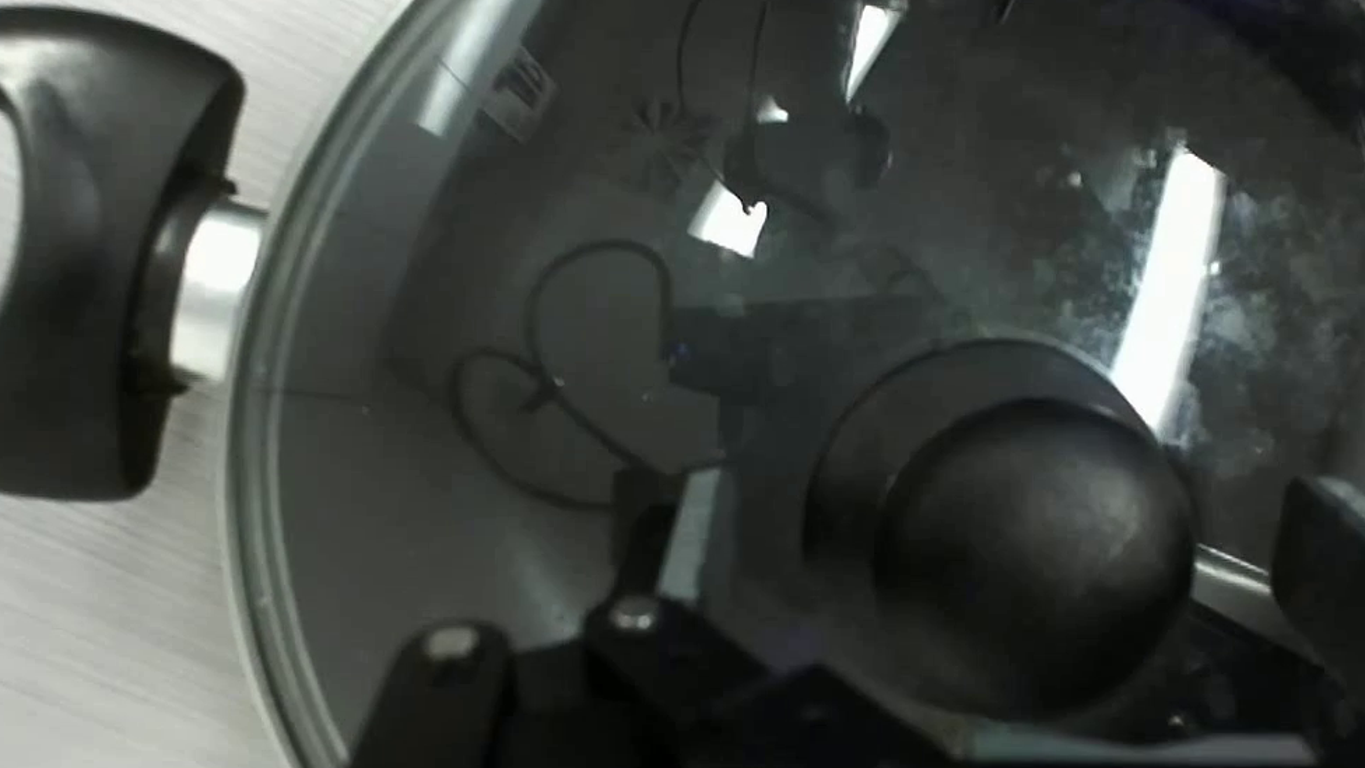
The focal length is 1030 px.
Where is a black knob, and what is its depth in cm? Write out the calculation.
Pixel: (1037, 542)
Edge pixels: (873, 560), (1192, 560)
Size in pixels = 1192 - 873 = 319 px
Actual size ~ 4.5 cm
Distance from the camera = focal length * actual size / size in pixels = 1030 * 4.5 / 319 = 14.5 cm
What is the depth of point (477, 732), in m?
0.097
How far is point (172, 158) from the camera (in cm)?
17.6
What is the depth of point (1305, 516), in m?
0.154
